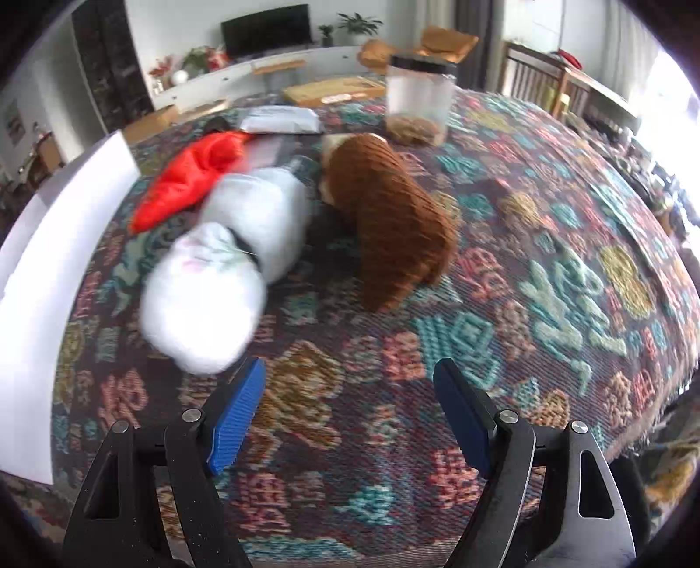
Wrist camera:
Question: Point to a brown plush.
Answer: (393, 218)

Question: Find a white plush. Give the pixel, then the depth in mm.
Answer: (210, 279), 126mm

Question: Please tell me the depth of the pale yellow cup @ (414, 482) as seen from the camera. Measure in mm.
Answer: I'd need a view that shows the pale yellow cup, and this one doesn't.

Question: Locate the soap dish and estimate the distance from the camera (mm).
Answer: I can't tell, because I don't see any soap dish.

